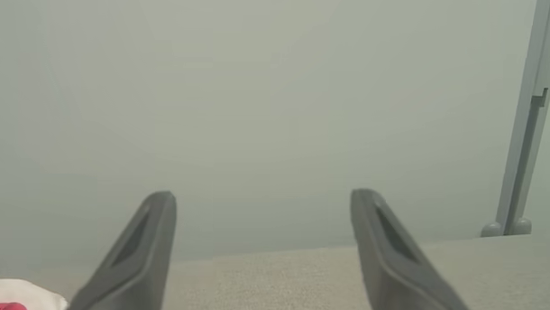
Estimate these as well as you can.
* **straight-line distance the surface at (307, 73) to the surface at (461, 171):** 0.349 m.
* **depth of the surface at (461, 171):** 0.828 m.
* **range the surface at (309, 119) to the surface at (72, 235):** 0.449 m.
